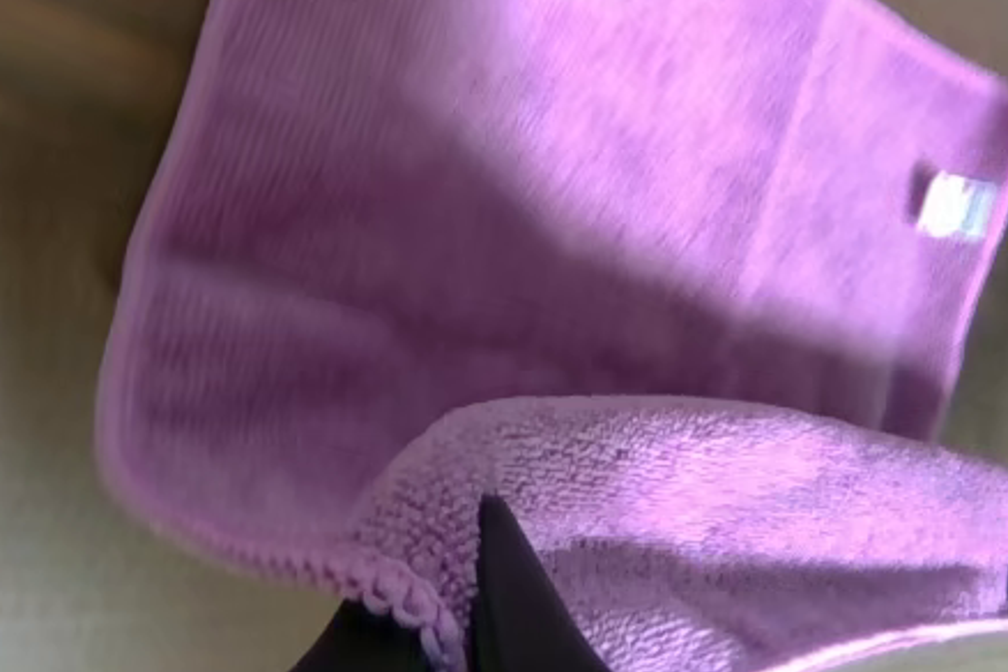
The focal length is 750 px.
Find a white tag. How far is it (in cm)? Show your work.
Pixel: (958, 199)
Edges: (950, 238), (965, 178)
Span in pixels = sqrt((965 - 950)^2 + (238 - 178)^2) = 62 px
Actual span ≈ 2.6 cm
Depth = focal length * actual span / span in pixels = 750 * 2.6 / 62 = 31.5 cm
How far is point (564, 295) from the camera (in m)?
0.199
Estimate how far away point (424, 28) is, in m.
0.168
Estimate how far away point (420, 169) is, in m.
0.171
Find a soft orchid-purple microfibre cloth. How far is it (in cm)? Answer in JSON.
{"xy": [569, 132], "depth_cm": 19.5}
